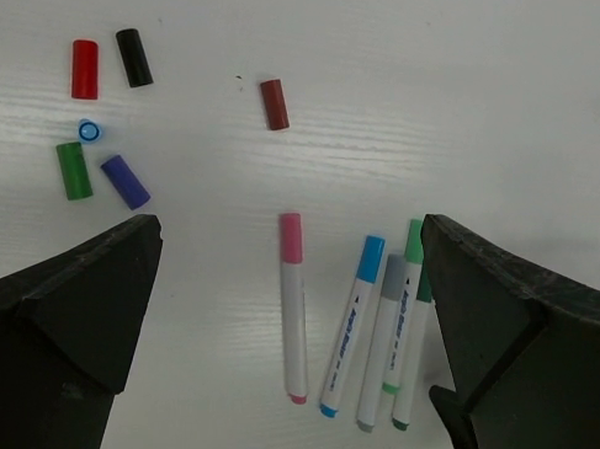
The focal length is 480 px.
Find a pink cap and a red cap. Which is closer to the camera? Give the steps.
Pink cap: pixel (290, 219), depth ≈ 30.0 cm
Red cap: pixel (85, 49), depth ≈ 25.0 cm
Compare the depths: 25.0 < 30.0
Closer: red cap
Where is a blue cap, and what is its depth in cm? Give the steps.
Location: (375, 244)
Edge pixels: (365, 281), (377, 236)
Size in the image = √((377 − 365)² + (281 − 236)²) = 47 px
Actual size ≈ 3.1 cm
Depth = focal length × actual size / size in the image = 480 × 3.1 / 47 = 31.7 cm
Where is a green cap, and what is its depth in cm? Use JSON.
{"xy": [413, 255], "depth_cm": 33.6}
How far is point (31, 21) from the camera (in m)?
0.245
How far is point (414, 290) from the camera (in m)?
0.335
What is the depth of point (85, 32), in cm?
25.5
